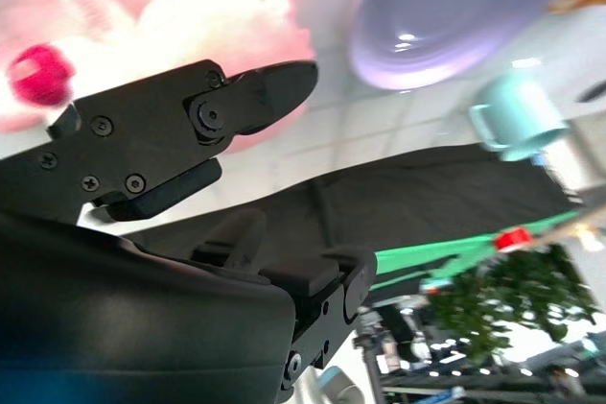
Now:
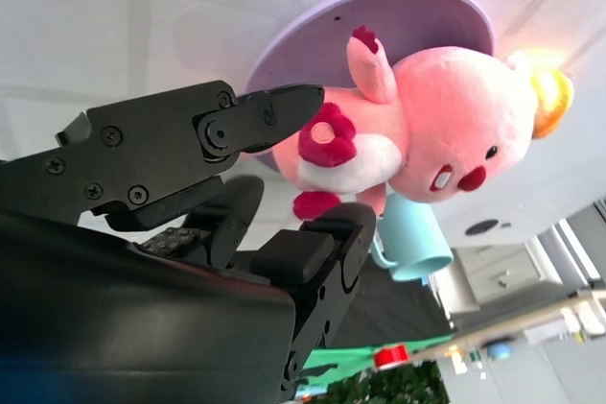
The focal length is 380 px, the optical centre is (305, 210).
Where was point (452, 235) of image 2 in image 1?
[565, 106]
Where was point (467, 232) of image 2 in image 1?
[581, 99]
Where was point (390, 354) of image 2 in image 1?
[511, 238]
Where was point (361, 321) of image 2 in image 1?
[475, 211]
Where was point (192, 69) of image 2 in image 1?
[301, 18]
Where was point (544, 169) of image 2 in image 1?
out of view
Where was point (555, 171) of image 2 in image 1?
out of view
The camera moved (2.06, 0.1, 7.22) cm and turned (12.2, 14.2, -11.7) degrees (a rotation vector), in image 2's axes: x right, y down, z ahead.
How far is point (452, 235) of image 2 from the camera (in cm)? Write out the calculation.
Match in image 1: (565, 106)
Lens distortion: small
Corrected for the turn = (565, 106) rotated by (-12.2, -14.2, 11.7) degrees = (447, 235)
Shift in x = 447 - 452 = -5 px, too small to triangulate
Depth: about 66.3 cm
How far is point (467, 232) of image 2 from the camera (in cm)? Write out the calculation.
Match in image 1: (581, 99)
Lens distortion: small
Corrected for the turn = (581, 99) rotated by (-12.2, -14.2, 11.7) degrees = (459, 232)
Shift in x = 459 - 467 = -8 px, too small to triangulate
Depth: about 67.3 cm
